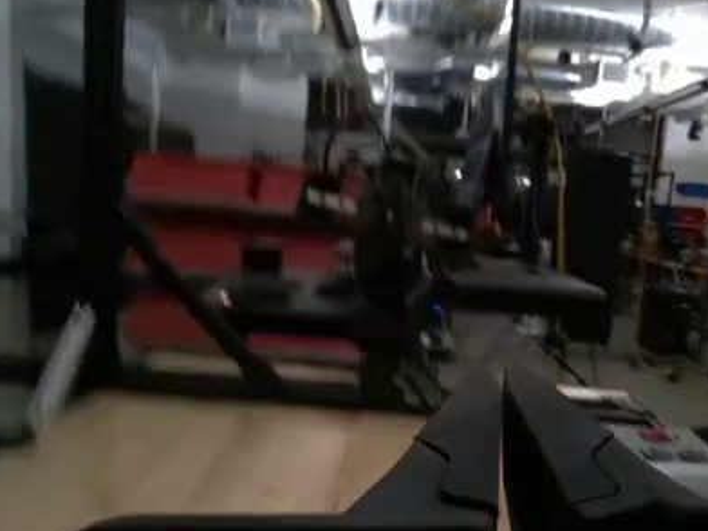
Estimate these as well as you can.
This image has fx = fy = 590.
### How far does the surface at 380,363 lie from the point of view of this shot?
2.6 feet

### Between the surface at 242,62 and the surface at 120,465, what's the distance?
14.7 feet

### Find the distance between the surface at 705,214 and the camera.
15.3 feet

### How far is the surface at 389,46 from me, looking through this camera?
16.4 feet

